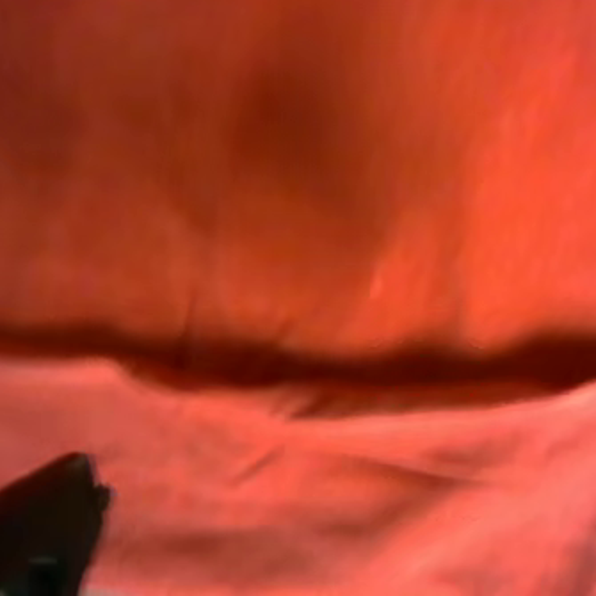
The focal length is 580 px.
pre-approach fingertip alignment for the cloth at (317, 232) ... Left 1.4 centimeters / up 1.2 centimeters
